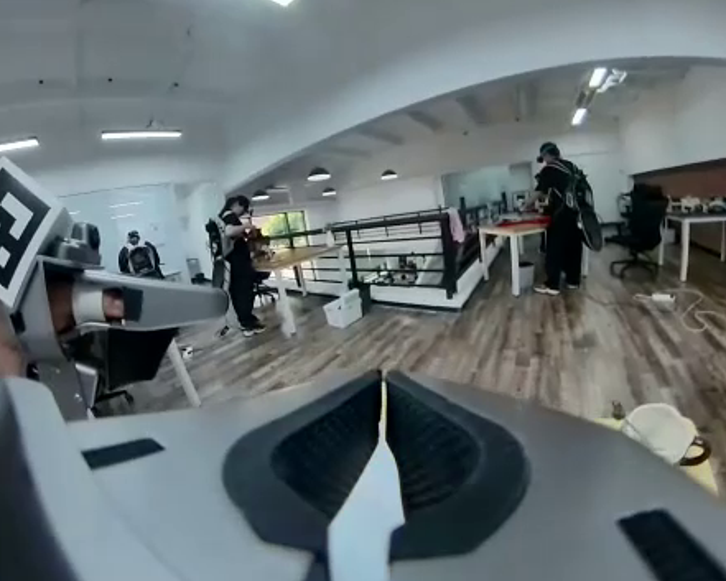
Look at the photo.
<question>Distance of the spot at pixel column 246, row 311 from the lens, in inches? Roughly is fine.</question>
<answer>roughly 108 inches</answer>
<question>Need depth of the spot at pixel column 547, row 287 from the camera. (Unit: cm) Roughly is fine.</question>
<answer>roughly 234 centimeters</answer>
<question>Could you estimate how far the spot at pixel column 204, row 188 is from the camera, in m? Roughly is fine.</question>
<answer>roughly 4.83 meters</answer>
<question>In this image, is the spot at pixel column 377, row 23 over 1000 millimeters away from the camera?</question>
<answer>yes</answer>
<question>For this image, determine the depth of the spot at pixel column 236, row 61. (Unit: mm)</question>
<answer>roughly 2499 millimeters</answer>
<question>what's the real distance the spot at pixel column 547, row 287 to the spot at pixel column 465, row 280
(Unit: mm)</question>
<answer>roughly 997 millimeters</answer>
